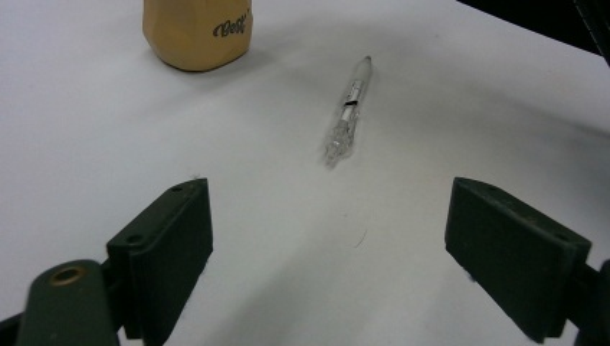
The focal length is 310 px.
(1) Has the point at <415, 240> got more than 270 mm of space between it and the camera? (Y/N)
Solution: N
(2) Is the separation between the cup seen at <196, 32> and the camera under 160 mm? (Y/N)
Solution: N
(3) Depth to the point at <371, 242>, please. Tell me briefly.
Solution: The depth is 167 mm.
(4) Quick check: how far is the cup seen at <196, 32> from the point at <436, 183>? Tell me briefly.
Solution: approx 195 mm
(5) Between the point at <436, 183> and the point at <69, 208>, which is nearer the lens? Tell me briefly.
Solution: The point at <69, 208>.
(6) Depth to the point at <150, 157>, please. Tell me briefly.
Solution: The camera is 182 mm from the point at <150, 157>.
